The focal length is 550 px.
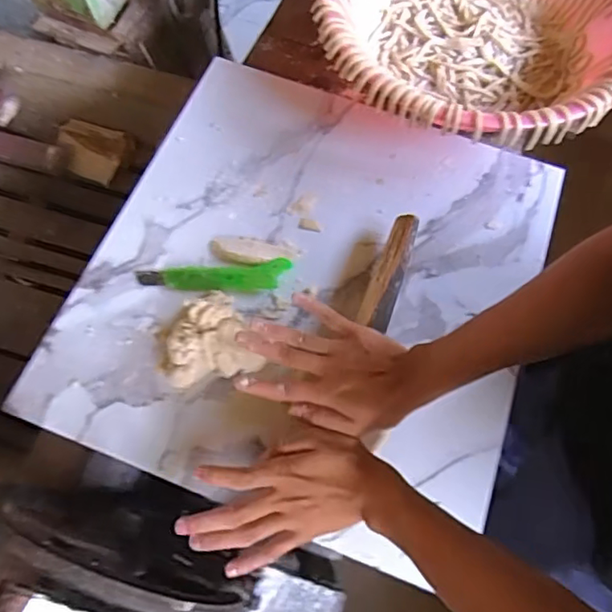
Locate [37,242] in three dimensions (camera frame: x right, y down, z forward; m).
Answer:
(-0.509, -0.136, 1.095)

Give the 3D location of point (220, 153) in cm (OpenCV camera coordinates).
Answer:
(-10.7, -20.1, 68.9)

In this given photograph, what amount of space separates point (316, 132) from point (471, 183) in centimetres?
21.1

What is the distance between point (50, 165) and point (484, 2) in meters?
0.857

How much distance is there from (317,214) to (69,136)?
2.311ft

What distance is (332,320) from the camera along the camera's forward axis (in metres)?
0.557

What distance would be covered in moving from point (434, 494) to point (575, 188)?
116.9cm

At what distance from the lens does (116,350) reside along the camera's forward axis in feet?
2.074

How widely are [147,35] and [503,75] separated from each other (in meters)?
0.686

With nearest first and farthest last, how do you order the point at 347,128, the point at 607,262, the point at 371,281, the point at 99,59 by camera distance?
the point at 607,262
the point at 371,281
the point at 347,128
the point at 99,59

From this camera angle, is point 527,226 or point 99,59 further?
point 99,59

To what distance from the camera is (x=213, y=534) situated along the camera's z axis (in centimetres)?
51.7

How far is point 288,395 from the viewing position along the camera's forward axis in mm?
545

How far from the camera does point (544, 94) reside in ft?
2.231

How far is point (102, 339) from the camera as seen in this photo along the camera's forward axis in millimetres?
633

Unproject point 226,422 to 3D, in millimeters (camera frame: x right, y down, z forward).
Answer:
(-78, 112, 607)

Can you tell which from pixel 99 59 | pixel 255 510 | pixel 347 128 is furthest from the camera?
pixel 99 59

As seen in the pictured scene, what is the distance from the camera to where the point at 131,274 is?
2.141ft

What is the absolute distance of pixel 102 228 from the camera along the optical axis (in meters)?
1.099

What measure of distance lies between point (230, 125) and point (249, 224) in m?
0.148

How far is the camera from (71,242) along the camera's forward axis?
109.1 centimetres

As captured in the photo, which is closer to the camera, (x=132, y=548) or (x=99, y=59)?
(x=132, y=548)

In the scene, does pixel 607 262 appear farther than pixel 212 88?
No
